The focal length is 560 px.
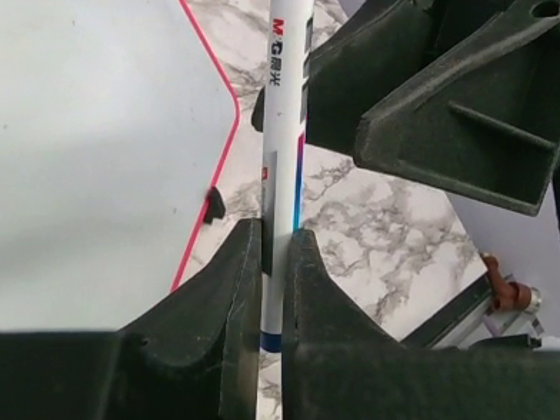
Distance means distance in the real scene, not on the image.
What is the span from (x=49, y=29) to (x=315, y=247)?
0.29 metres

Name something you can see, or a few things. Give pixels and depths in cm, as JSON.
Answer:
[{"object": "marker", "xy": [286, 109], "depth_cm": 12.8}]

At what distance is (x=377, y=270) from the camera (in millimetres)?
649

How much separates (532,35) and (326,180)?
0.50 m

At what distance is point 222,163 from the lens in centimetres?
53.0

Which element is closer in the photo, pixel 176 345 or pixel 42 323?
pixel 176 345

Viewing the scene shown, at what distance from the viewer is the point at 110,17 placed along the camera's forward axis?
15.67 inches

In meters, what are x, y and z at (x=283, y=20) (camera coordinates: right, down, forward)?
(0.001, -0.041, 0.120)

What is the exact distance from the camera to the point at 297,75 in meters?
0.12

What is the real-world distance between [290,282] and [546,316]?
2.613 feet

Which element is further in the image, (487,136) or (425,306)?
(425,306)

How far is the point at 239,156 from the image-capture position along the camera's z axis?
0.59 m

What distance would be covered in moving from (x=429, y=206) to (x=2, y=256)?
589 millimetres

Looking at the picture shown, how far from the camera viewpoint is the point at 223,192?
1.816 feet

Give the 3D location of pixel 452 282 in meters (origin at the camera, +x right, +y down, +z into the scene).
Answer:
(0.225, 0.094, 0.732)

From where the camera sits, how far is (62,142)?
347 mm

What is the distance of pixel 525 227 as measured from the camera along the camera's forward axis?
781mm

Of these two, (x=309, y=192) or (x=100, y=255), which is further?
(x=309, y=192)
